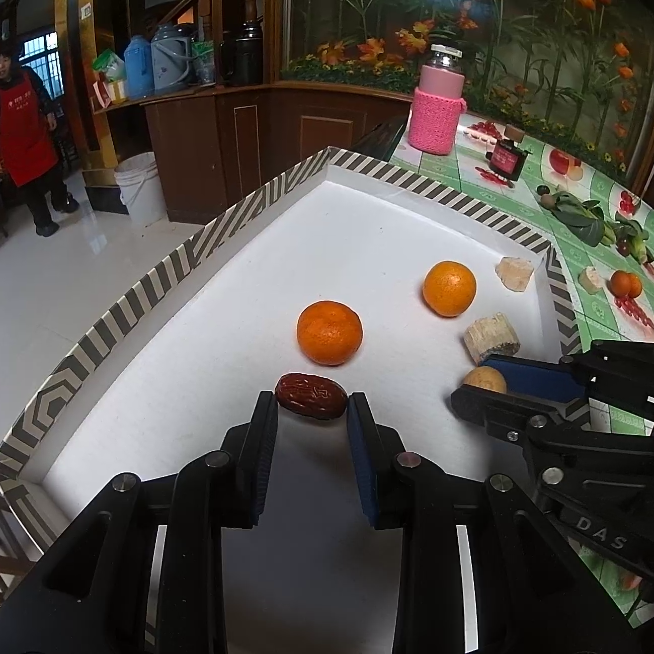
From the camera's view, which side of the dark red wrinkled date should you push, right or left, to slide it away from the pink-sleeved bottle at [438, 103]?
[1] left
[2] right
2
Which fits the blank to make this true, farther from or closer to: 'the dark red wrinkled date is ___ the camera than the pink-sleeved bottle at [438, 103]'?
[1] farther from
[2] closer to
2
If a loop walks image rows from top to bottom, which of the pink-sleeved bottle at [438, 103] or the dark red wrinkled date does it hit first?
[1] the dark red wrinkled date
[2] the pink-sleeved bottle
2
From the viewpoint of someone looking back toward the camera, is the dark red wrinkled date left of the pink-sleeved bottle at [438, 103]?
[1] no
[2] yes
1
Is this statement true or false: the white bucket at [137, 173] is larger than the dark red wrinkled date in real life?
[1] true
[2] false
1
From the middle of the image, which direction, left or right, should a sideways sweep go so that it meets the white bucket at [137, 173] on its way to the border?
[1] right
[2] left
2
